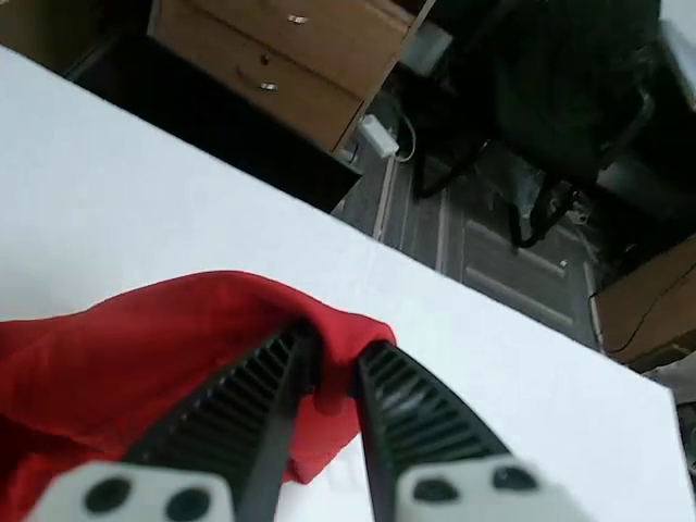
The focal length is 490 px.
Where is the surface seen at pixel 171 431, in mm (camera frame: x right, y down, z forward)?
(-34, 31, 90)

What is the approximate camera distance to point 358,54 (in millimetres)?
1089

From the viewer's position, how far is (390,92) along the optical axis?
78.86 inches

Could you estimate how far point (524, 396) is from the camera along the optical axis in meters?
0.433

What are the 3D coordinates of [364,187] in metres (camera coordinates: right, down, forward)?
(0.021, -0.243, 1.610)

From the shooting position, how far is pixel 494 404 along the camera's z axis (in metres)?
0.411

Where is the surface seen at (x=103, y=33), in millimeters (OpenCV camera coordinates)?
(-802, -720, 1547)

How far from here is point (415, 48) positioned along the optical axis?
6.101ft

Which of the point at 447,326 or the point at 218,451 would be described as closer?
the point at 218,451

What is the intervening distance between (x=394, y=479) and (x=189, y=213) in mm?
333

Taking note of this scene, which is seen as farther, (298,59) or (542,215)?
(542,215)

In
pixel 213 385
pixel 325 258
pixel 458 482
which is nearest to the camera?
pixel 458 482

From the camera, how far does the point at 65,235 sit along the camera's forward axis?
324 millimetres

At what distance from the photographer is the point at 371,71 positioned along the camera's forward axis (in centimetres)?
110.6

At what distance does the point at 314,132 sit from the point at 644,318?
1.194 metres

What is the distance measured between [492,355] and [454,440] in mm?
371

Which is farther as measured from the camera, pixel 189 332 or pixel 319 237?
pixel 319 237

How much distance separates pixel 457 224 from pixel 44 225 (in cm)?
150.7

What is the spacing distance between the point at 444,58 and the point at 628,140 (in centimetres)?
70.3

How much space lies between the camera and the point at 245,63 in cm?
116.6

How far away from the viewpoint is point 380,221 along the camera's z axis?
155.0 cm

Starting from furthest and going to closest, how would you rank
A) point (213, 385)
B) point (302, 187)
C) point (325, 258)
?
point (302, 187) > point (325, 258) > point (213, 385)

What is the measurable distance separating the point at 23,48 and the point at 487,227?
58.20 inches
